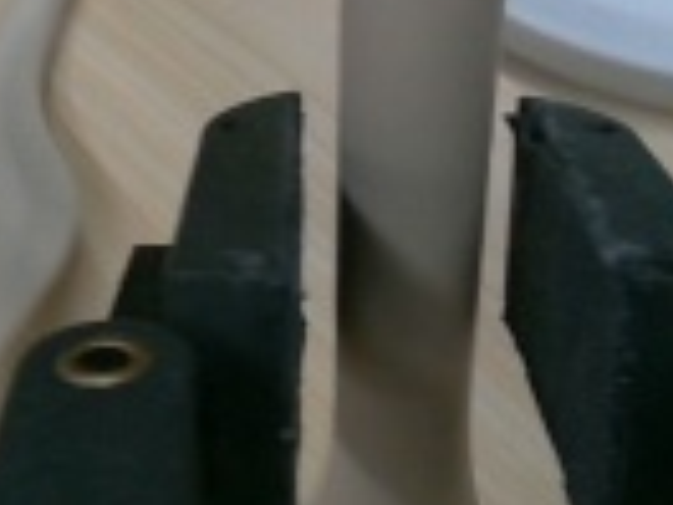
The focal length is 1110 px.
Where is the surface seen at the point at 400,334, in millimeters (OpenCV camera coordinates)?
(5, 7, 93)

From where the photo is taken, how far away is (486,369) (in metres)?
0.209

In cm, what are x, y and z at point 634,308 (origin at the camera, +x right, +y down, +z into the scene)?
(1.9, 0.3, 7.2)

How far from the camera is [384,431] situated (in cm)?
9.8

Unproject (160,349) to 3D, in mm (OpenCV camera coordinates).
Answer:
(-11, 6, 71)

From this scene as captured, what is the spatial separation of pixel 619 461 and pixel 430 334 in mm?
21

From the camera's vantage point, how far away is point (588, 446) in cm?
8.2

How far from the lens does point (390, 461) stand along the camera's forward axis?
0.327 ft

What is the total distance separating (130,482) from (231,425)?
1.3 centimetres

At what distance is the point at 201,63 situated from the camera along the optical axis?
24.4 centimetres

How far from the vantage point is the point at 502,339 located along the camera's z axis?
0.692ft

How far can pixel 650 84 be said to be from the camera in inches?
8.57

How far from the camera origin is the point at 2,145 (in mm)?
220

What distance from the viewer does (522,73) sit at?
0.231 m
